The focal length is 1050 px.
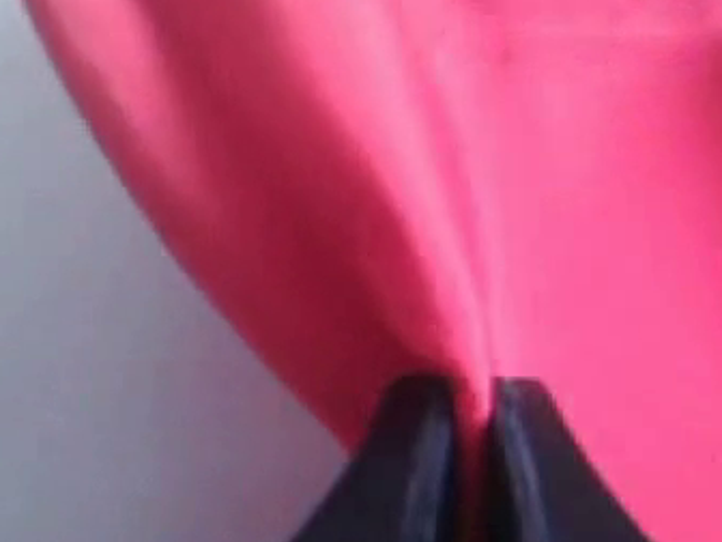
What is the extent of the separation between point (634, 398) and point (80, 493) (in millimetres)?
146

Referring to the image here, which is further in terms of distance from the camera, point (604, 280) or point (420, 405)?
point (604, 280)

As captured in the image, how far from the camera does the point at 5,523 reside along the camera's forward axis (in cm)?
28.1

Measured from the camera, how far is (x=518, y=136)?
12.26 inches

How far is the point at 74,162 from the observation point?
0.314 meters

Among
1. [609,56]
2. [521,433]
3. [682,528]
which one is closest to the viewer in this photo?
[521,433]

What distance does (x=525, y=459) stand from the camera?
0.317ft

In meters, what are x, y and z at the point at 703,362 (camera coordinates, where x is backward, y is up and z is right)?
(-0.291, -0.026, 0.095)

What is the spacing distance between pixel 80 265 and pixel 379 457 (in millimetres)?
222

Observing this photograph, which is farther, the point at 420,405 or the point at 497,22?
the point at 497,22

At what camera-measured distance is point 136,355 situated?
0.983 feet

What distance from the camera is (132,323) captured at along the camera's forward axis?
302 mm

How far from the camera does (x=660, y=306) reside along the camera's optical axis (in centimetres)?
29.6

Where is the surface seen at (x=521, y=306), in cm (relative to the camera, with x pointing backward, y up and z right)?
(-29.2, -1.0, 4.4)

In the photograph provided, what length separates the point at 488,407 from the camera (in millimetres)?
108

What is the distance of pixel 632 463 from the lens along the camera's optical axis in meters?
0.279

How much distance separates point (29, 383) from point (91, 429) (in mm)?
20

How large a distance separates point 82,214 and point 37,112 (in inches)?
1.34

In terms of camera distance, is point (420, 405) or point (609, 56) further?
point (609, 56)

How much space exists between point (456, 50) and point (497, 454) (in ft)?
0.778

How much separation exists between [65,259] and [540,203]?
0.441 feet

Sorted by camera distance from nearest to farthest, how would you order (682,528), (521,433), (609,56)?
(521,433)
(682,528)
(609,56)

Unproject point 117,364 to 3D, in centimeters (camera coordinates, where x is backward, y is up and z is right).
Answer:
(-29.8, -2.5, -6.5)
